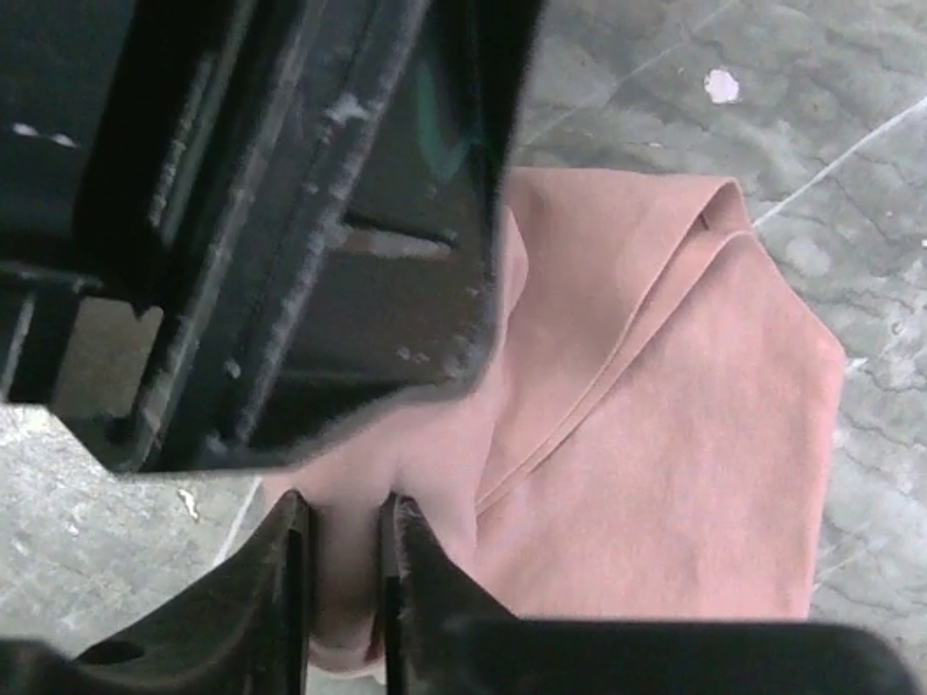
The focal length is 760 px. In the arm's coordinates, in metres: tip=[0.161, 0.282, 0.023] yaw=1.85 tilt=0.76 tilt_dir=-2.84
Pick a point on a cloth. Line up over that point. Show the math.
Cloth: pixel (615, 478)
Spot straight below the gripper: (354, 513)
Error right in the image ≈ 0.053 m
Error up in the image ≈ 0.004 m
Image right, in the arm's axes = (cos(yaw), sin(yaw)) = (cos(1.85), sin(1.85)) = (-0.276, 0.961)
Image up, in the arm's axes = (-sin(yaw), cos(yaw)) = (-0.961, -0.276)
Move = error right × image right + error up × image up = 0.053 × (-0.276, 0.961) + 0.004 × (-0.961, -0.276) = (-0.018, 0.050) m
Target = tip + move = (0.161, 0.282) + (-0.018, 0.050) = (0.143, 0.332) m
Length of the move = √((-0.018)² + 0.050²) = 0.053 m
Lined up before the move (within 0.02 m)? 0.053 ≥ 0.02, so no
